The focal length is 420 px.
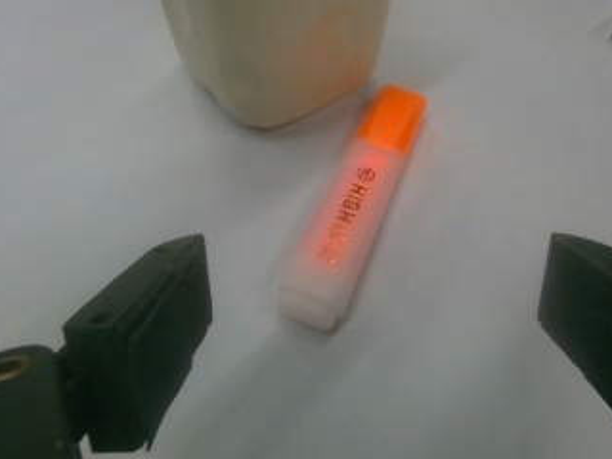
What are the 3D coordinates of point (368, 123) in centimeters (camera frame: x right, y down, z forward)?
(2.7, -4.6, 18.0)

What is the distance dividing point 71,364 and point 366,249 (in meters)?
0.107

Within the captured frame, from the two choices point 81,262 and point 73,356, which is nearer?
point 73,356

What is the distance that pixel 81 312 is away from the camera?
0.217ft

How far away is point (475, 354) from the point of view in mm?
142

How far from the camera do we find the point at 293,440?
0.129 m

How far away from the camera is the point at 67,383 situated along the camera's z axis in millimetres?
63

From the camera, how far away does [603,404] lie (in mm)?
134

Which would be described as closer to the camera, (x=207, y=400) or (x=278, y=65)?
(x=207, y=400)

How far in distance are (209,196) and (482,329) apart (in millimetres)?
119

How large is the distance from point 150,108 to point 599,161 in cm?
21.6

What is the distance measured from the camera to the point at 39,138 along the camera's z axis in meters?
0.189

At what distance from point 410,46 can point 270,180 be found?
0.120 metres

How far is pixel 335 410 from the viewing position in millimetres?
133

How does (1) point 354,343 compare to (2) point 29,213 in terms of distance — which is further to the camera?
(2) point 29,213

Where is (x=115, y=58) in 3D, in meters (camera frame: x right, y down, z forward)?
(-0.097, -0.088, 0.217)

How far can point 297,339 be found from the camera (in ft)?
0.476
